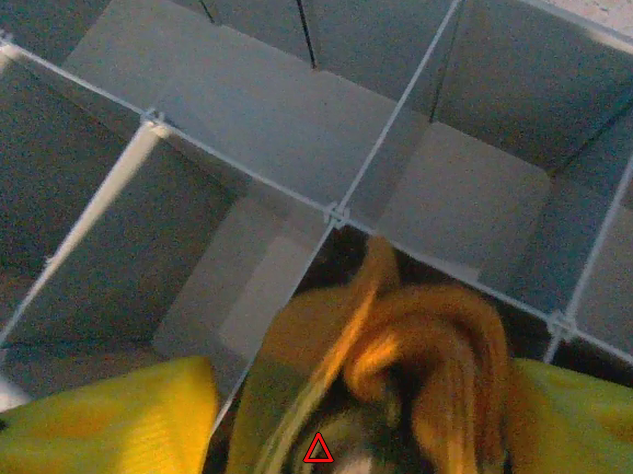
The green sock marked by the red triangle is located 2 centimeters from the end effector's fingertips.
